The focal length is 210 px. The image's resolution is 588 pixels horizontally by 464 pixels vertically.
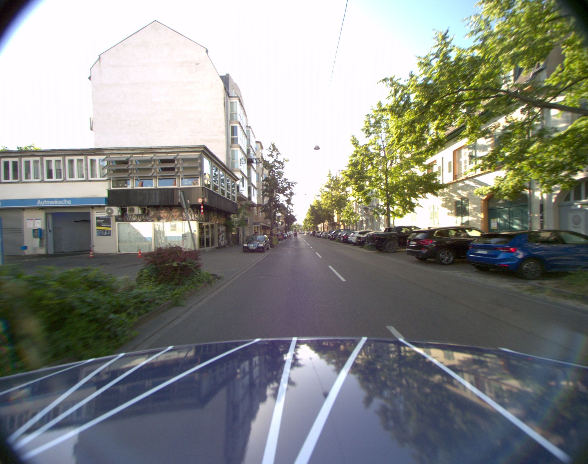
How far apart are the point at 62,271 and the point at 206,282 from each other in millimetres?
7254

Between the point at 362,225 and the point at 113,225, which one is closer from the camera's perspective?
the point at 113,225

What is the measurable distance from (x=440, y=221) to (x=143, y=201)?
23149 mm

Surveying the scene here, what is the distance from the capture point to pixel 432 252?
875cm

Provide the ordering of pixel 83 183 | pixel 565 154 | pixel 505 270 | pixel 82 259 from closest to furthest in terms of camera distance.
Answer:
pixel 505 270 → pixel 565 154 → pixel 82 259 → pixel 83 183

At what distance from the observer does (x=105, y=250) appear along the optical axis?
14352 mm

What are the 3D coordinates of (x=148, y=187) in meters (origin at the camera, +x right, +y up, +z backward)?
(-9.97, 3.22, -14.05)

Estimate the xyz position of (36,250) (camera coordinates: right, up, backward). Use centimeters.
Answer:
(-1802, -115, -1441)

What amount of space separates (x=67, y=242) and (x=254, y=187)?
67.1ft

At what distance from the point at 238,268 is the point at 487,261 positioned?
9.49 m

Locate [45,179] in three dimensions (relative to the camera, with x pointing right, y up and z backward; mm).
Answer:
(-16734, 3656, -13857)

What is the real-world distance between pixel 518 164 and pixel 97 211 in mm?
22262

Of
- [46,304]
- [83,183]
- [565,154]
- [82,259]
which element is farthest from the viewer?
[83,183]

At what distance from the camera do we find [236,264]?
11.1 meters

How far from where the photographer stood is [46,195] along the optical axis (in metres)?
13.9

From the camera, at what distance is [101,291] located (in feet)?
10.8

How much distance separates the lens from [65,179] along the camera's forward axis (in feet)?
45.3

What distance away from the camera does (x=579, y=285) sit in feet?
16.4

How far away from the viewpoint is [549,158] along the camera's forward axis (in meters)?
6.66

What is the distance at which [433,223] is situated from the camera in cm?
1893

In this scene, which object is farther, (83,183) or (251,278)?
(83,183)

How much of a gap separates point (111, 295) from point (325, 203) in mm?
40699

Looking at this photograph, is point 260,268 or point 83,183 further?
point 83,183
